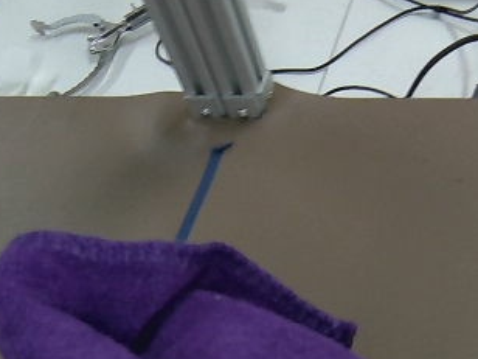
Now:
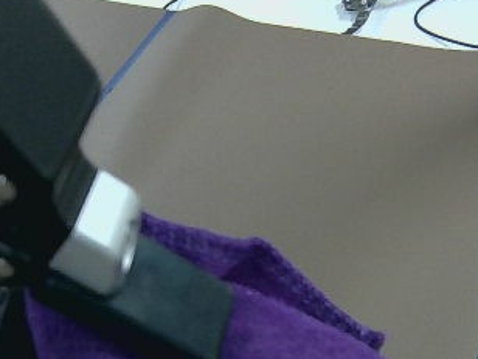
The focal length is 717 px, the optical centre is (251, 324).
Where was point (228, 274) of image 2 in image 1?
moved
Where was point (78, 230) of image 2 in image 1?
out of view
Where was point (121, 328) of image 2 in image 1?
moved
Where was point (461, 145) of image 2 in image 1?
[118, 200]
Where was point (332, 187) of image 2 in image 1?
out of view
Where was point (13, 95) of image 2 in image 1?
out of view
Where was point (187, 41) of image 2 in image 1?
out of view
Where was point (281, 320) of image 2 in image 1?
moved
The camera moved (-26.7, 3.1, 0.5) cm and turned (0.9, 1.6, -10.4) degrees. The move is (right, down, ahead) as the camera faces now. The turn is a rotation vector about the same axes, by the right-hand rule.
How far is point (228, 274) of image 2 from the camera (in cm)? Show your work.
Same point in image 1: it moved, so can't triangulate
Depth by eye ≈ 17.6 cm
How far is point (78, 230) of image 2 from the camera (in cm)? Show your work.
Same point in image 1: out of view, so can't triangulate
Depth by eye ≈ 12.9 cm
